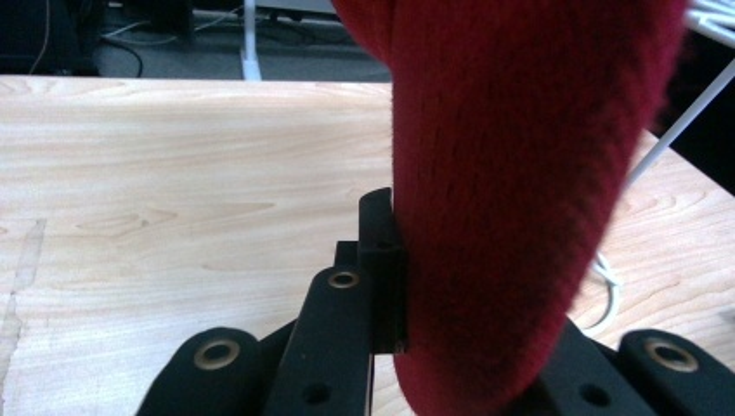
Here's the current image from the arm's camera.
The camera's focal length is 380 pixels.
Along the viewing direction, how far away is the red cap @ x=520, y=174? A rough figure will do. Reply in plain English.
Looks like 5 cm.

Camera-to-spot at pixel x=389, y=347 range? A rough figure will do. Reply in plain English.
It's about 9 cm away.

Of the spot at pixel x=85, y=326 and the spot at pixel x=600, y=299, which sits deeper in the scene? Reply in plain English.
The spot at pixel x=600, y=299, I'd say.

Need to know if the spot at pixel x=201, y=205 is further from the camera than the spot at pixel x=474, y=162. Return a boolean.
true

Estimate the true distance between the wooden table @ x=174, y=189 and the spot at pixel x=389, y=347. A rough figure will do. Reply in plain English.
They're about 26 cm apart.

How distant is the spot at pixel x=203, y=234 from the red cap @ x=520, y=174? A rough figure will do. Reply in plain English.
It's about 26 cm.

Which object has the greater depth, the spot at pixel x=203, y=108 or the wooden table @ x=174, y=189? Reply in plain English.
The spot at pixel x=203, y=108 is more distant.

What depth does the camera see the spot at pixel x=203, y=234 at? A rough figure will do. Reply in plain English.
The camera is 27 cm from the spot at pixel x=203, y=234.

